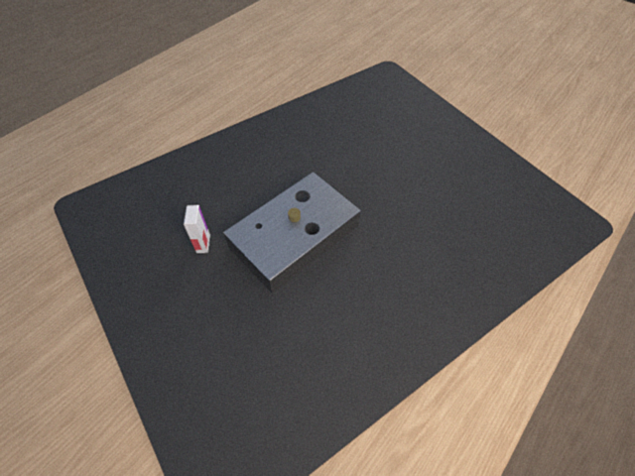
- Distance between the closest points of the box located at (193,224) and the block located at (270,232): 2 cm
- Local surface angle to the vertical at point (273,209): 90 deg
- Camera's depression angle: 56 deg
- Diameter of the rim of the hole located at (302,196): 2 cm
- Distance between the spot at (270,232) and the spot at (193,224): 8 cm
